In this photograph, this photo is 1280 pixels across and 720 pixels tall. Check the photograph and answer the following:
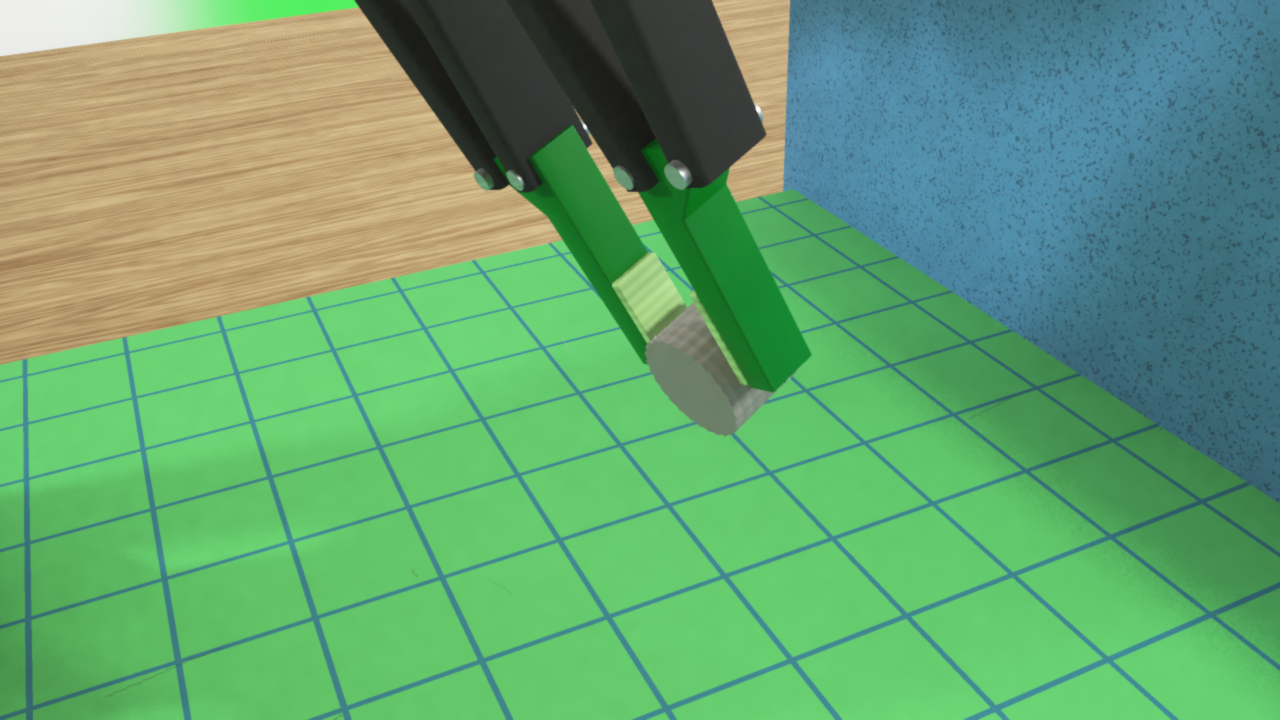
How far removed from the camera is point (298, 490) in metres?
0.461

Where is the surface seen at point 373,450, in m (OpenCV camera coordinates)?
(-0.112, 0.038, 0.483)

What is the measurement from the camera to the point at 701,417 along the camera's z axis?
232mm

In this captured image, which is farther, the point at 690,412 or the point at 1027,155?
the point at 1027,155

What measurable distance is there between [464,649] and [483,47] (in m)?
0.233

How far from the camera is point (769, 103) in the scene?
10.917ft

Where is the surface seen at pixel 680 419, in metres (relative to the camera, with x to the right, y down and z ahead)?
(0.017, 0.026, 0.496)

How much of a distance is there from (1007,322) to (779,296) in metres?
0.379

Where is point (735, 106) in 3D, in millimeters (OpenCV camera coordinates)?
(15, -39, 176)

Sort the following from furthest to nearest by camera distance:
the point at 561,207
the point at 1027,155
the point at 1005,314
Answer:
1. the point at 1005,314
2. the point at 1027,155
3. the point at 561,207

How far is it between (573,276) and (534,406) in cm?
12.6

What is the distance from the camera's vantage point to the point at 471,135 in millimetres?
230

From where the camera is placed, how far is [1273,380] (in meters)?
0.425

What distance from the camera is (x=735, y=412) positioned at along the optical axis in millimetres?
220

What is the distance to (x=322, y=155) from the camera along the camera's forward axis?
10.090ft

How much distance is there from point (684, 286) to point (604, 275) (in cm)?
37.3

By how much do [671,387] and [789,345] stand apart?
3.2 cm

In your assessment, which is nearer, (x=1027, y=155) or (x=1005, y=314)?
(x=1027, y=155)

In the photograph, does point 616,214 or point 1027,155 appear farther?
point 1027,155

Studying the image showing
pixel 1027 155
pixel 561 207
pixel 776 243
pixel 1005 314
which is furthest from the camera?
pixel 776 243

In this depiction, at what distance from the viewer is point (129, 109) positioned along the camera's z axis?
3.456 m

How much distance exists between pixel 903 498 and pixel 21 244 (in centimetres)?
269.1

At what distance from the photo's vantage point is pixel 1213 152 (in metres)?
0.425
